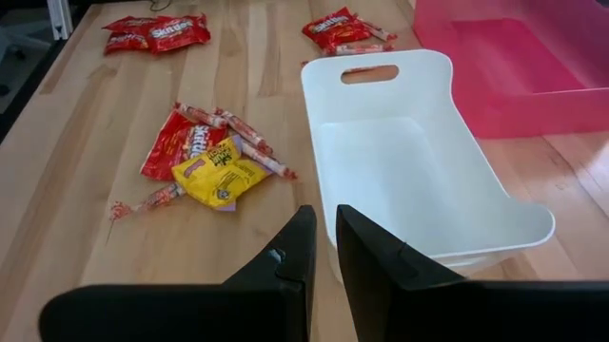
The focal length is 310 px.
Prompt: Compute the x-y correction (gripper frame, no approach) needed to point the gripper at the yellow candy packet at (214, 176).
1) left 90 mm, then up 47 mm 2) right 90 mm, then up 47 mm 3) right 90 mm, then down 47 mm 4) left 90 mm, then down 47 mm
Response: 4

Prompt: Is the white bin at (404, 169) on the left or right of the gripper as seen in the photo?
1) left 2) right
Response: 2

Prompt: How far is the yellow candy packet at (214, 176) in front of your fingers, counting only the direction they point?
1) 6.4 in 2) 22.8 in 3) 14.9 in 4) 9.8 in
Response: 1

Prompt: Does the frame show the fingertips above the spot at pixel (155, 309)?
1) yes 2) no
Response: 1

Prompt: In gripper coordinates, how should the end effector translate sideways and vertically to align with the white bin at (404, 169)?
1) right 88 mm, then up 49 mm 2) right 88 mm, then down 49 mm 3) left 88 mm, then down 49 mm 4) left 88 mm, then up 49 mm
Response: 2

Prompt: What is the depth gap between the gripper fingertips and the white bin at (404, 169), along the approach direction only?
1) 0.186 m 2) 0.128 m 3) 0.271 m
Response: 1

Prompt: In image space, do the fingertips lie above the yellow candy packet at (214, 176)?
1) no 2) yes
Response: 1

